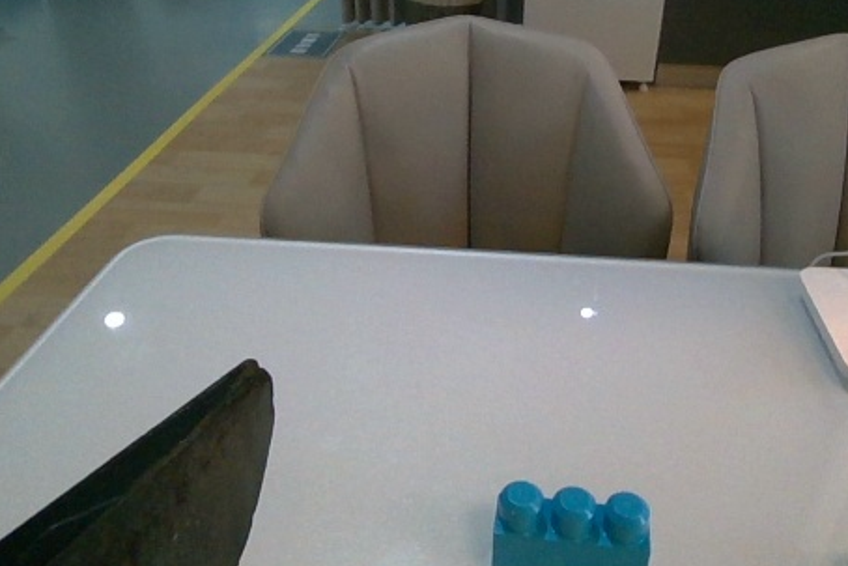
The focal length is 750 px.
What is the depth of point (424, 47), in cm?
88.1
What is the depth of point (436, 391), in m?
0.628
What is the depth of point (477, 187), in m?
0.938
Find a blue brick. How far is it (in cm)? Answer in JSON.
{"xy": [563, 538], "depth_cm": 44.7}
